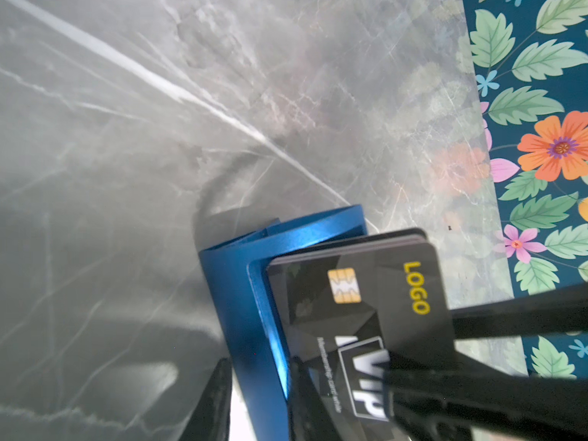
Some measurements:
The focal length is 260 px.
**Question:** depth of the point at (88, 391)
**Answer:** 2.7 inches

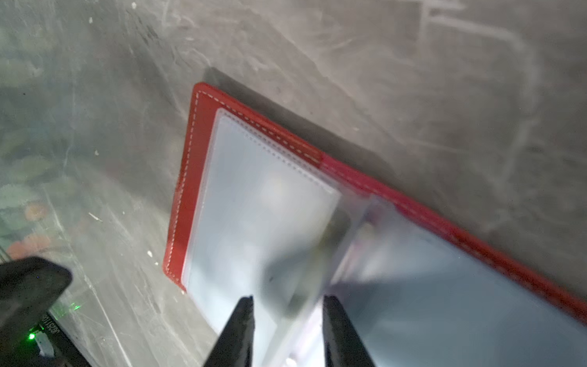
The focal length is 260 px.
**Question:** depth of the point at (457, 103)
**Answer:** 2.7 inches

